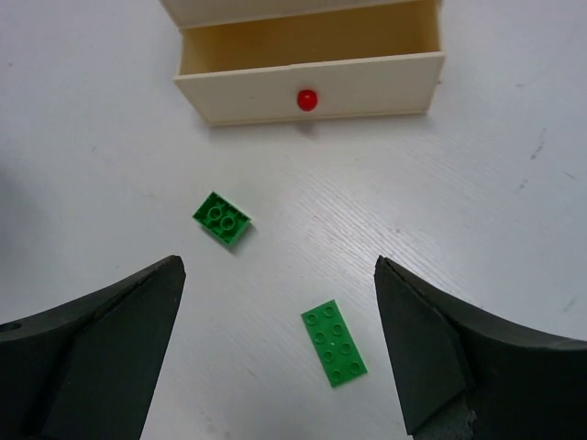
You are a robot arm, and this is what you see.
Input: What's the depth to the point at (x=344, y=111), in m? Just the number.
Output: 0.348
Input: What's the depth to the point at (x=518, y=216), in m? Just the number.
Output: 0.305
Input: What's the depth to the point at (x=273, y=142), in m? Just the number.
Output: 0.366
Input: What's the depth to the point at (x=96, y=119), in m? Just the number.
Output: 0.415
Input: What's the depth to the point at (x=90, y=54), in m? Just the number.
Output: 0.446
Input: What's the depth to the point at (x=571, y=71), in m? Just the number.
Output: 0.331
